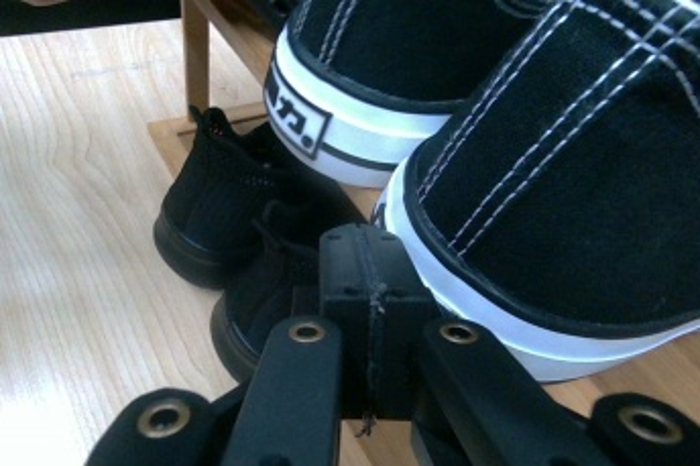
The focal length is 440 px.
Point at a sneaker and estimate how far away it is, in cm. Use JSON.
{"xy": [239, 173], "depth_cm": 25.3}
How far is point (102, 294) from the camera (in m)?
0.309
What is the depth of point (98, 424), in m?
0.261
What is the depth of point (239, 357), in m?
0.257
